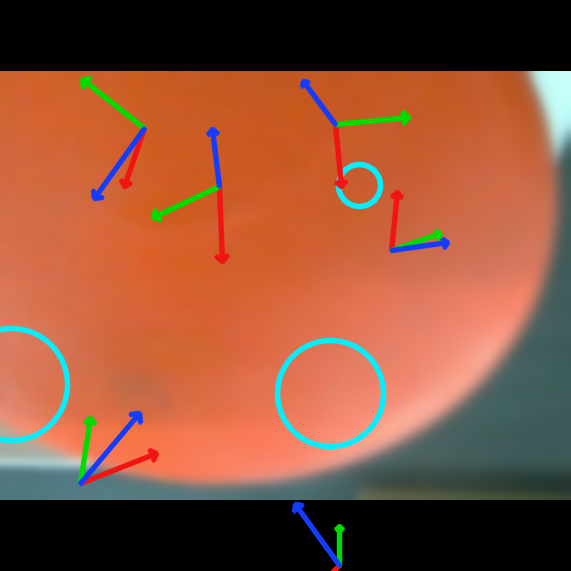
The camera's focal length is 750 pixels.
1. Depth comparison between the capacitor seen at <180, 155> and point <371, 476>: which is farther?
point <371, 476>
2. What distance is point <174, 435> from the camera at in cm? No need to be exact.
about 7 cm
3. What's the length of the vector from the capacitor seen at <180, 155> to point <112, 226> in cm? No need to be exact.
about 1 cm
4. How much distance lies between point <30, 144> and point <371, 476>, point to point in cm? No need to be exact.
about 118 cm
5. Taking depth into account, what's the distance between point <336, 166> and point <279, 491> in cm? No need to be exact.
about 130 cm
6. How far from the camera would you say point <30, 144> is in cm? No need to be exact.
about 6 cm
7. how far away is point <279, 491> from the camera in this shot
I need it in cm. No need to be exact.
about 131 cm
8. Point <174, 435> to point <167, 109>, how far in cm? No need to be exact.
about 3 cm
